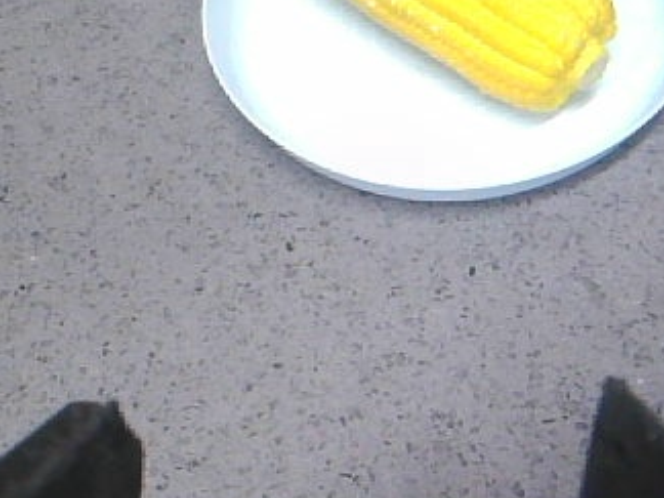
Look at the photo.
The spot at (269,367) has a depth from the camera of 12.4 inches.
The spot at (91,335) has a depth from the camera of 12.9 inches.
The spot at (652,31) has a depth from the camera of 14.2 inches.
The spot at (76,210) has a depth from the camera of 14.0 inches.
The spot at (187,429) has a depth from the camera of 12.1 inches.
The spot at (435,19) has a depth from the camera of 13.5 inches.
